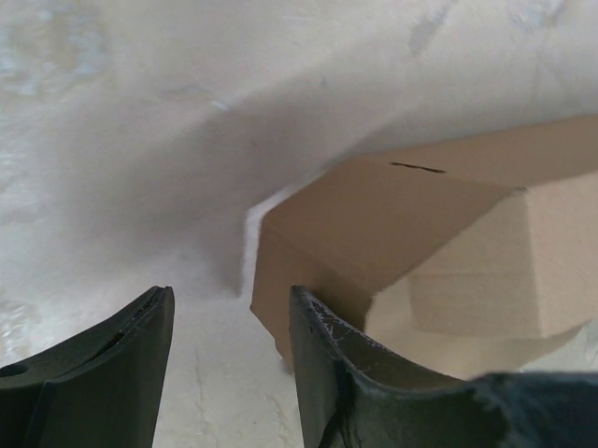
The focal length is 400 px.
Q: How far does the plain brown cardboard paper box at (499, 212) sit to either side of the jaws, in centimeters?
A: 8.5cm to the right.
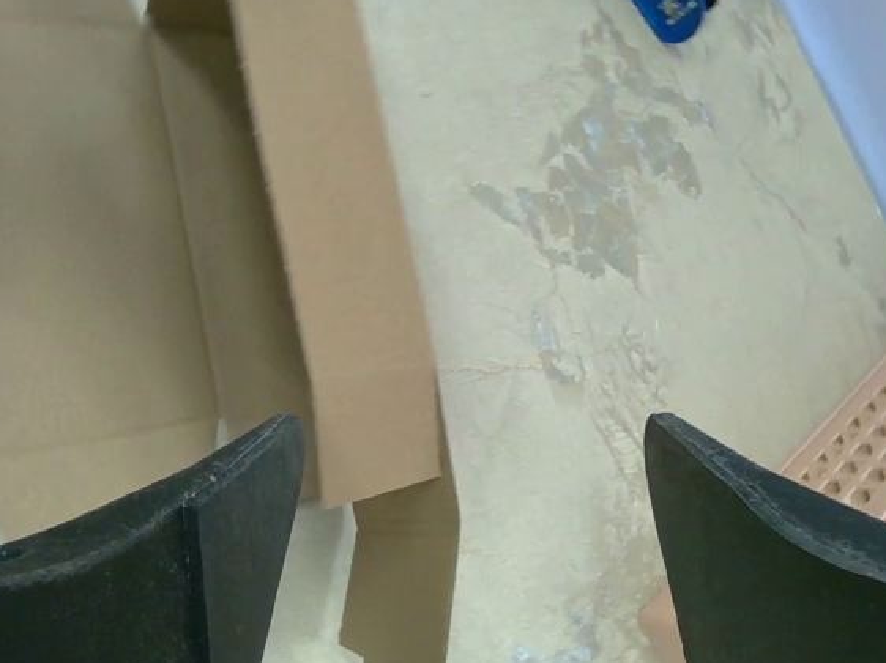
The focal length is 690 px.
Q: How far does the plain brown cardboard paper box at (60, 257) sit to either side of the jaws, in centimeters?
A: 16.2cm to the left.
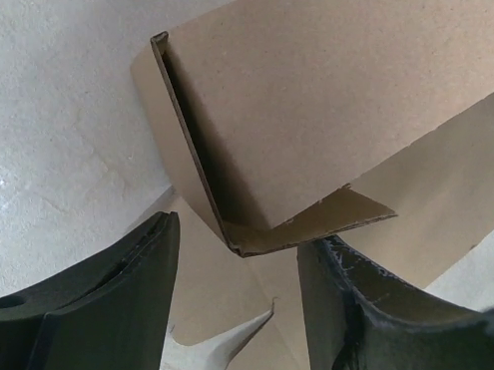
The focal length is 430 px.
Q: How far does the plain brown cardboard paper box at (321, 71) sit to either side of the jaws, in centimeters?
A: 2.2cm to the right.
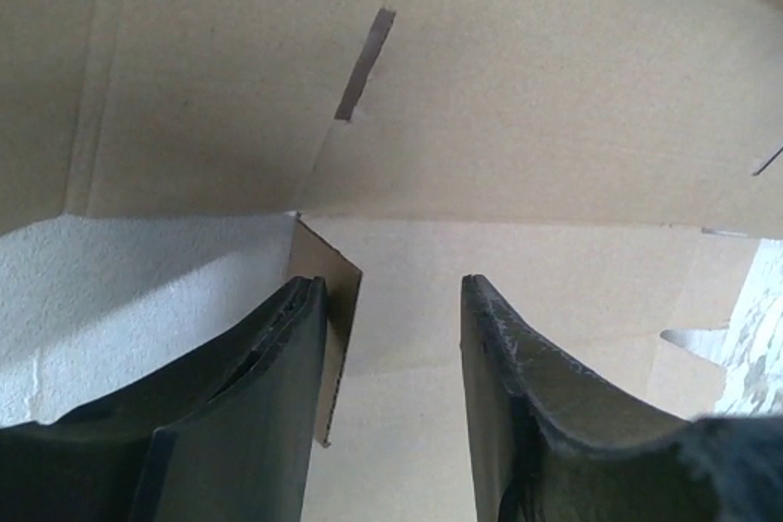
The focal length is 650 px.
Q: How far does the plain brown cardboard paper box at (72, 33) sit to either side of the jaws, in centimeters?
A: 5.8cm to the left.
